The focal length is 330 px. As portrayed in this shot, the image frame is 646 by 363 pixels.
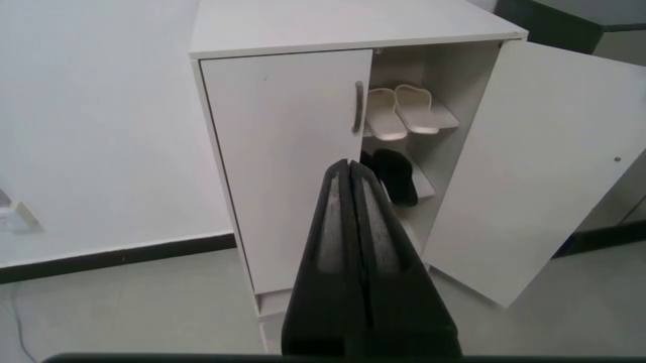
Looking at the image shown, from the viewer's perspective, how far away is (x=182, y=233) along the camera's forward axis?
1095mm

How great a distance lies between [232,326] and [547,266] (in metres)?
1.117

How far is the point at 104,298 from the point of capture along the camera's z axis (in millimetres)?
1041

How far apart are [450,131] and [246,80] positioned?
50.8 centimetres

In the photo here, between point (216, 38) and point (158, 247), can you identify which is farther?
point (158, 247)

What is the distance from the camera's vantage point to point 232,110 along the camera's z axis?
513 mm

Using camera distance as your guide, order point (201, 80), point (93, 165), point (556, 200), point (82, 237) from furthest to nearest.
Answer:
point (82, 237) → point (93, 165) → point (556, 200) → point (201, 80)

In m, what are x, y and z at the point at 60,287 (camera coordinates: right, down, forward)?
(-0.845, 0.333, 1.060)

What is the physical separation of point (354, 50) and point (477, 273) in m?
0.707

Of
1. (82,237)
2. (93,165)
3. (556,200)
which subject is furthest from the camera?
(82,237)

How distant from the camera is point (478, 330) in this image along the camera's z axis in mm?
1040

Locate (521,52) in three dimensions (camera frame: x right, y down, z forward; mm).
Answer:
(342, -226, 559)

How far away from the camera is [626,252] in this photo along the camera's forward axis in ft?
4.191

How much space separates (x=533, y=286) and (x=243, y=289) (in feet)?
3.255

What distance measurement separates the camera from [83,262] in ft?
3.530

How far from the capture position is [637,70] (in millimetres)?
489

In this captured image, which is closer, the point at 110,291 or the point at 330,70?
the point at 330,70

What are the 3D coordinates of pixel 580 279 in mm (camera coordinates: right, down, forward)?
(949, 346, 1191)

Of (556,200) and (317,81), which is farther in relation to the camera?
(556,200)

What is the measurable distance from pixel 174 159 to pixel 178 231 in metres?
0.297

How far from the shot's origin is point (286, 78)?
1.646 ft

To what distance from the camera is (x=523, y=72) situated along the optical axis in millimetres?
575

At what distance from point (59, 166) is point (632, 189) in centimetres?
171.5
